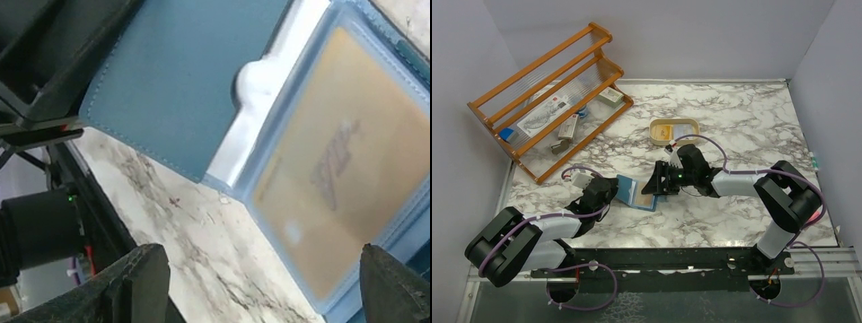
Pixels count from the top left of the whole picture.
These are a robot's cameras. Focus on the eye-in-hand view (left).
**Are the camera and the credit card located at (x=351, y=160) separated by more than 0.07 meters? (Y/N)**
Y.

**Between the spot at pixel (x=312, y=202) and the credit card located at (x=351, y=160), how far is it?**
About 0.028 meters apart.

**Need depth of the spot at pixel (x=411, y=308) from the camera.**
Around 0.087 meters.

**What's the camera's distance to the spot at pixel (x=312, y=202)?**
About 0.184 meters from the camera.

**What's the depth of the spot at pixel (x=347, y=56) in this frame?**
0.158 meters or so.

**By what amount is the spot at pixel (x=95, y=9) deeper than the spot at pixel (x=389, y=134)?**
Depth difference is 0.047 meters.

**Need to know how much deeper the spot at pixel (x=62, y=248) is than the spot at pixel (x=73, y=310).**
0.336 meters behind.

